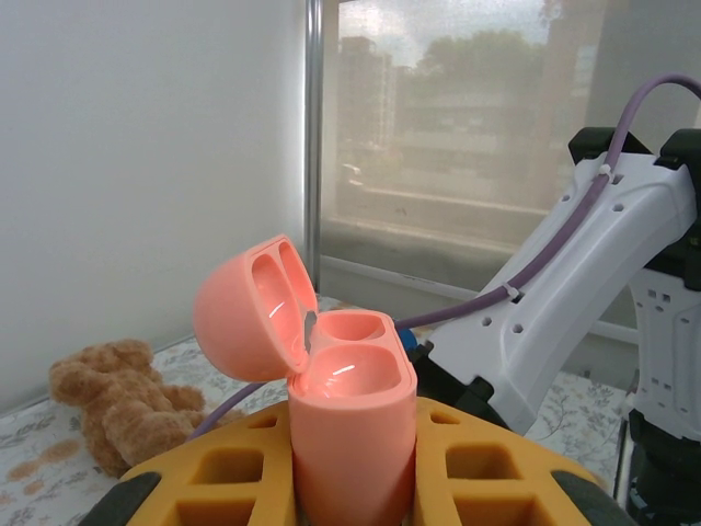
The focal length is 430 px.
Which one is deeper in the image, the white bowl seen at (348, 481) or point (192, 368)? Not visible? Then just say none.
none
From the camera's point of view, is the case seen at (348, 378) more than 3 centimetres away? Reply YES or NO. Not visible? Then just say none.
YES
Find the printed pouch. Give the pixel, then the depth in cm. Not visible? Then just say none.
none
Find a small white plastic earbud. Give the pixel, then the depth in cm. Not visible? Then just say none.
none
